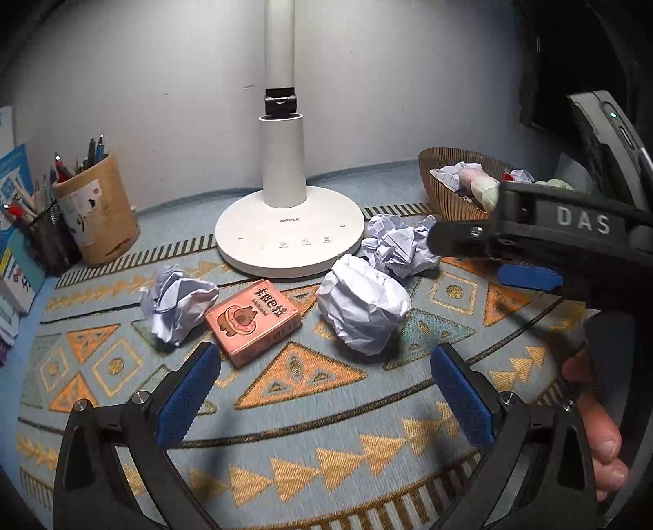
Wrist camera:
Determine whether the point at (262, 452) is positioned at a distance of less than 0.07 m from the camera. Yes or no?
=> no
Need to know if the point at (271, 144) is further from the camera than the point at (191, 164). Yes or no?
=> no
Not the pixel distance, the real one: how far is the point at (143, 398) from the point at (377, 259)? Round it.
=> approx. 0.18 m
